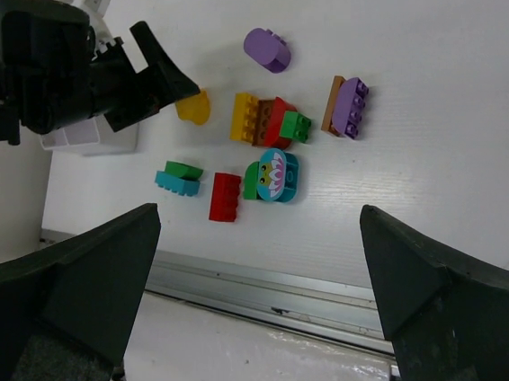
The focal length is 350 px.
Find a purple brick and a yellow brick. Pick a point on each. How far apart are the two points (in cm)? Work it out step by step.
Purple brick: pixel (265, 46), depth ≈ 45.0 cm
Yellow brick: pixel (245, 111), depth ≈ 45.3 cm
Difference in the image plane ≈ 8.8 cm
Depth difference = 45.3 - 45.0 = 0.3 cm
Straight-line distance = √(difference in the image plane² + depth difference²) = √(8.8² + 0.3²) = 8.8 cm
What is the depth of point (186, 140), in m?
0.551
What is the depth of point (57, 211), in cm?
74.0
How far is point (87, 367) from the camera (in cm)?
9.4
